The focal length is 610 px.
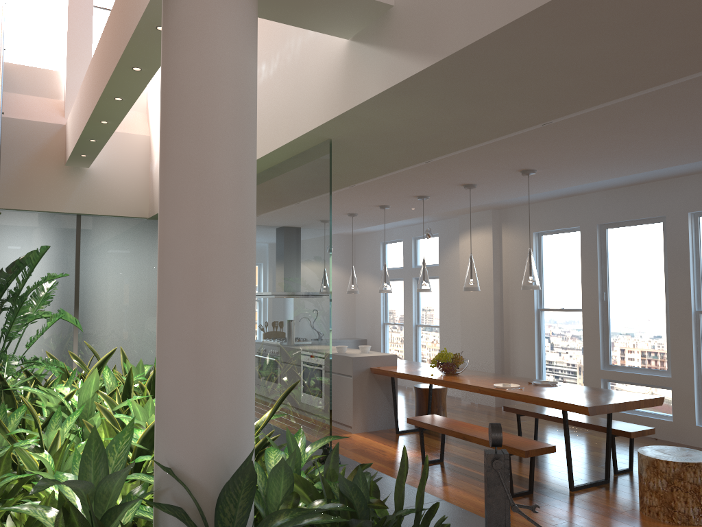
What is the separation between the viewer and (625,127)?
3.81 metres

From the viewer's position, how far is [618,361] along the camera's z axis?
689 cm

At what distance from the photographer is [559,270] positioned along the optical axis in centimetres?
769

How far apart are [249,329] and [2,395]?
9.88 ft

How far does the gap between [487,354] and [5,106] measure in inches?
251

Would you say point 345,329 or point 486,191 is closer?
point 486,191

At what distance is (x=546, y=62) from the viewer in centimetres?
210

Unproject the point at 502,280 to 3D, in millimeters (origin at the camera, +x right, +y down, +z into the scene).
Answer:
(2091, 231, 8373)

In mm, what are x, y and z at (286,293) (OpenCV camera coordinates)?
(-370, 170, 3470)

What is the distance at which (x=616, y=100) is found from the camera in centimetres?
273

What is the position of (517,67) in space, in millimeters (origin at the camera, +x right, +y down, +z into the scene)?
(584, -688, 2137)

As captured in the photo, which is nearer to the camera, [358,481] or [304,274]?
[358,481]

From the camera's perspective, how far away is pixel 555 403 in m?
4.54

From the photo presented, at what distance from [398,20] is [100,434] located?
264cm

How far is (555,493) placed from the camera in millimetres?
4584

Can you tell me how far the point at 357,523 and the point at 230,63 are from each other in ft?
5.33

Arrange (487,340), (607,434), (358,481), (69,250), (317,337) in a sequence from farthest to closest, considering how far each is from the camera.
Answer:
(487,340) > (69,250) > (607,434) > (317,337) > (358,481)

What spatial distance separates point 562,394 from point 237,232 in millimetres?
3694

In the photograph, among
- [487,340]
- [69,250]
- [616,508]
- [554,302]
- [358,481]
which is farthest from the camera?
[487,340]

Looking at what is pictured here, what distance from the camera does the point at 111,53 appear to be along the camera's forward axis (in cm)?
341

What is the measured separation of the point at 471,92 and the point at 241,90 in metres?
0.92

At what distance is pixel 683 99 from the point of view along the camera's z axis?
327 centimetres

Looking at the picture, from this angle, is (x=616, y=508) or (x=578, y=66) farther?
(x=616, y=508)
